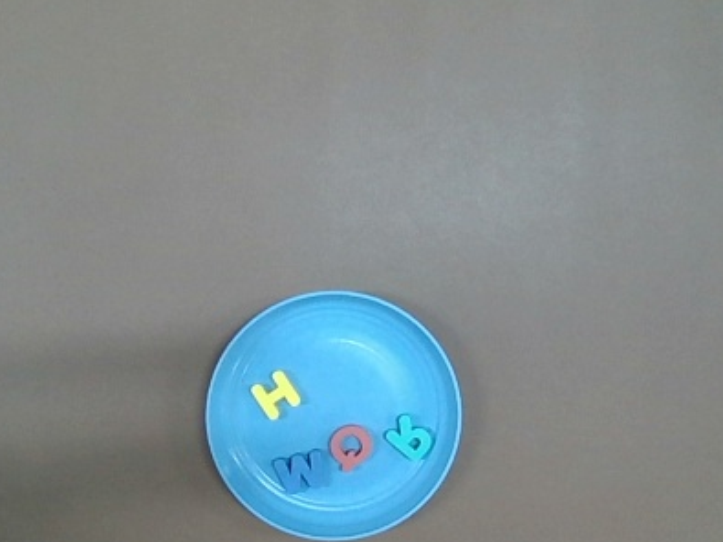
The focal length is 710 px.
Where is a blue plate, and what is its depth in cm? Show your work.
Pixel: (359, 345)
Endpoints: (205, 416), (462, 416)
Span in pixels = 462 - 205 = 257 px
True span ≈ 19.7 cm
Depth = focal length · true span / span in pixels = 710 · 19.7 / 257 = 54.4 cm
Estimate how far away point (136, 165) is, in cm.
54.2
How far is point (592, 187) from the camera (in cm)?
55.3
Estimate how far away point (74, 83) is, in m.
0.533
